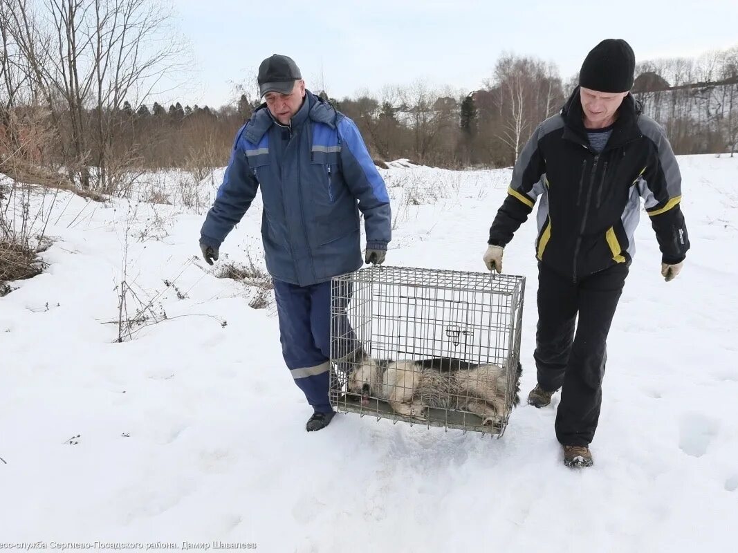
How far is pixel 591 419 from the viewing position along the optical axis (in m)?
2.17

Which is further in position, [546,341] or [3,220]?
[3,220]

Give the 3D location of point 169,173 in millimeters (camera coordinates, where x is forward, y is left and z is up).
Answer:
(12110, 5173, 2657)

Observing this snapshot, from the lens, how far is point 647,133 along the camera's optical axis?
1.90 meters

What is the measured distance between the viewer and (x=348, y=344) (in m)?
2.56

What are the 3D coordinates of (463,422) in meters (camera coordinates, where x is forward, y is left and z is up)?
(2.17, -0.45, -0.69)

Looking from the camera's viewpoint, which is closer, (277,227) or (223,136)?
(277,227)

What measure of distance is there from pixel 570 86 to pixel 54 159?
38.7 meters

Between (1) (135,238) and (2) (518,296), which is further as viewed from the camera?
(1) (135,238)

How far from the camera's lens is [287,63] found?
2.20m

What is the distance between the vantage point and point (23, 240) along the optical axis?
453cm

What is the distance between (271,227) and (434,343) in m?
1.07

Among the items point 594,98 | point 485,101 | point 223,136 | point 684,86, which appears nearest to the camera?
point 594,98

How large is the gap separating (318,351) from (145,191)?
29.9ft

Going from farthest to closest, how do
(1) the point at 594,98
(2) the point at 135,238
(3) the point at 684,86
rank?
(3) the point at 684,86 → (2) the point at 135,238 → (1) the point at 594,98

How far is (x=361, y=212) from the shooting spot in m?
2.58

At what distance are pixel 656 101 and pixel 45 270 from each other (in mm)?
49783

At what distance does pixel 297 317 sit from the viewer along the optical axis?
8.31 ft

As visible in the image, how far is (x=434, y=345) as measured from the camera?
2.42 metres

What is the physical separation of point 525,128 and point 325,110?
2983 centimetres

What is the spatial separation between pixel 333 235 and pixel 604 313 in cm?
139

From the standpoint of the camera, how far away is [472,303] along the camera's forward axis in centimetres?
219

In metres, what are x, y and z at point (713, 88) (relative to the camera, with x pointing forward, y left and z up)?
(41.20, -31.85, 17.42)
